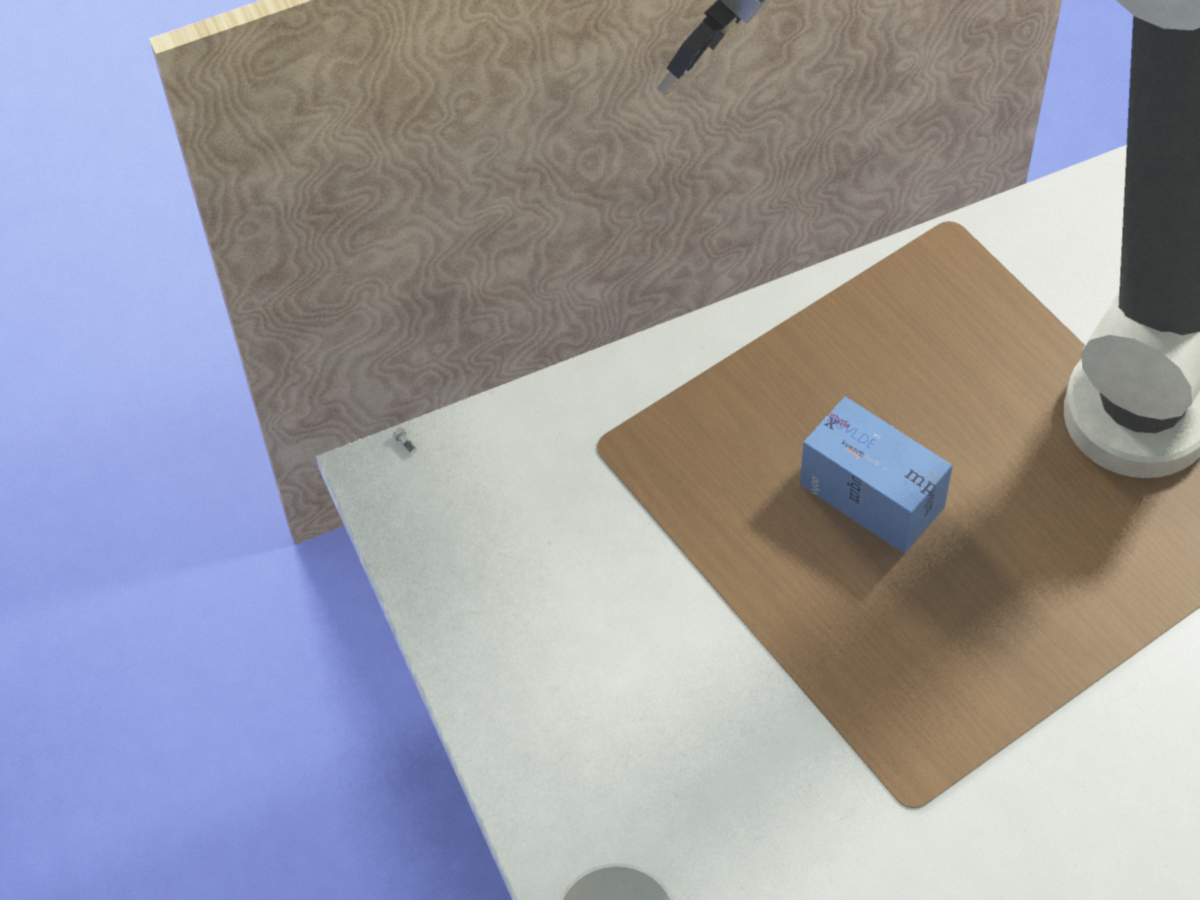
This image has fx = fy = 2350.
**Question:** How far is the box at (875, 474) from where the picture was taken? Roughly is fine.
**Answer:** 7 feet.

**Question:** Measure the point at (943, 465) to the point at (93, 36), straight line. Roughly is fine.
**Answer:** 6 feet.

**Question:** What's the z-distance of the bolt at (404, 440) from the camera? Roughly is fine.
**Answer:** 7 feet.

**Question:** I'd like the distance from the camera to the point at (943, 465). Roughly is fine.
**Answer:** 7 feet.

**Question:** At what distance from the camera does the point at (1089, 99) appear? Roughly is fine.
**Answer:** 11 feet.

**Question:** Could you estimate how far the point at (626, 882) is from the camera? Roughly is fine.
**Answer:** 6 feet.

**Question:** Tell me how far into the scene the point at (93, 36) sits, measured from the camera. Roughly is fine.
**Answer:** 11 feet.

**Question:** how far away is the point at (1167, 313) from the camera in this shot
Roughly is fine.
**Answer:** 7 feet.

